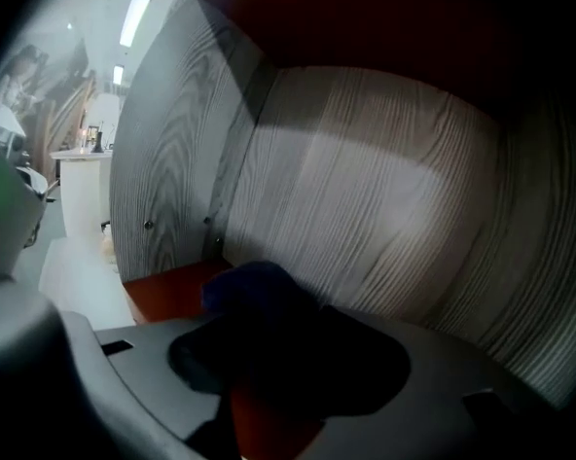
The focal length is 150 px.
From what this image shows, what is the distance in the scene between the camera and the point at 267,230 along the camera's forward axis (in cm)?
16.2

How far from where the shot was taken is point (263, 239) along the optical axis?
0.547ft

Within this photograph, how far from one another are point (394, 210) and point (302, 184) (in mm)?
84

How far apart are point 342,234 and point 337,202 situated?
0.093 ft

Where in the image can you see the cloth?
(255,290)

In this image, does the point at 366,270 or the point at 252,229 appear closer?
the point at 366,270

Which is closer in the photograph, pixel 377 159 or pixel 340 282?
pixel 377 159

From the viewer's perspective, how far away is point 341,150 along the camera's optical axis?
0.12 meters

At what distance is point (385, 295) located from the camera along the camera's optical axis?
0.11 m

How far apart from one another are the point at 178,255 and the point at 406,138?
0.830ft

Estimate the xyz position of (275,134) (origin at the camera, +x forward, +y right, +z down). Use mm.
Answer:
(145, -13, -105)

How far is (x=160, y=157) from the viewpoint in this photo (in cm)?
9.2

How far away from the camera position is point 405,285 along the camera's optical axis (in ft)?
0.32

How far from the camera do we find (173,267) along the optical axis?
147 mm

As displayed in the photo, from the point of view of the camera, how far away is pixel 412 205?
93mm

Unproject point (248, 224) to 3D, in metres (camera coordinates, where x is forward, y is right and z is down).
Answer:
(0.175, -0.048, -0.007)

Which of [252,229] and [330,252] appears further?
[252,229]

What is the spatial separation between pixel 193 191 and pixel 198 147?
44 millimetres
